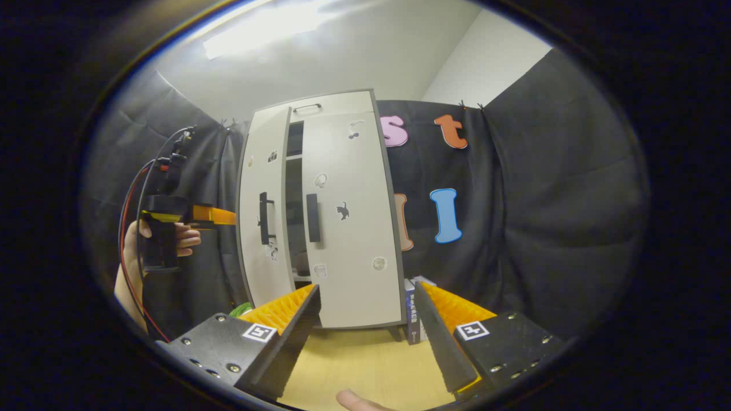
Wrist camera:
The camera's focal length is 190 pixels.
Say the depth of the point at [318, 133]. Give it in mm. 580 millimeters
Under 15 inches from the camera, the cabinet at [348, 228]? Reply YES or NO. NO
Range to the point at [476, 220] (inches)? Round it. 35 inches
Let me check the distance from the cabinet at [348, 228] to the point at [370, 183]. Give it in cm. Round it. 17 centimeters
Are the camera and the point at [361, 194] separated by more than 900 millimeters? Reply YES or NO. NO
